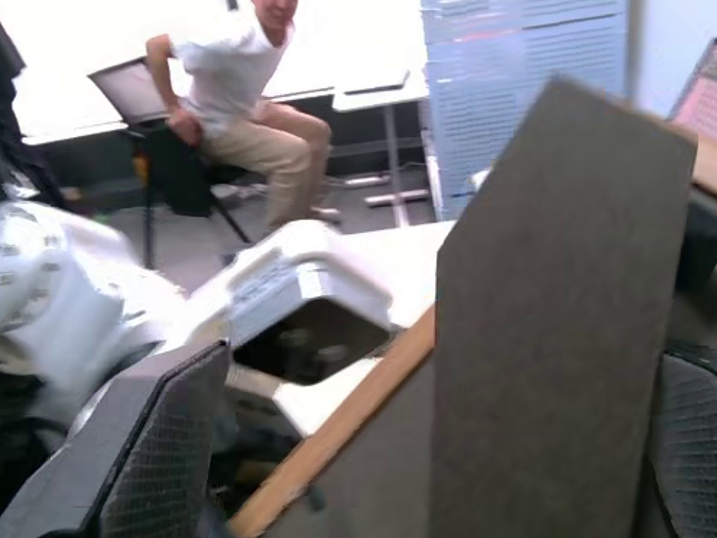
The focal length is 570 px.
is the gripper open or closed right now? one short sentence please the gripper is open.
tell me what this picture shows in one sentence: a blurry indoor view past two dark gripper fingers, with a big grey panel up close, a white machine-like object on a table, and a person in a white shirt and tan pants by a chair in the background.
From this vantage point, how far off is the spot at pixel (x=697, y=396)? 7.8 cm
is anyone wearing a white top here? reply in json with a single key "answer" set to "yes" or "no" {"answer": "yes"}
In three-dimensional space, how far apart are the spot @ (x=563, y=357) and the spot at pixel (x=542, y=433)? 1.5 cm
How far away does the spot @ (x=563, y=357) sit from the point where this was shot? 9.0 cm
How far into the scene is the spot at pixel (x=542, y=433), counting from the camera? 9.5 cm
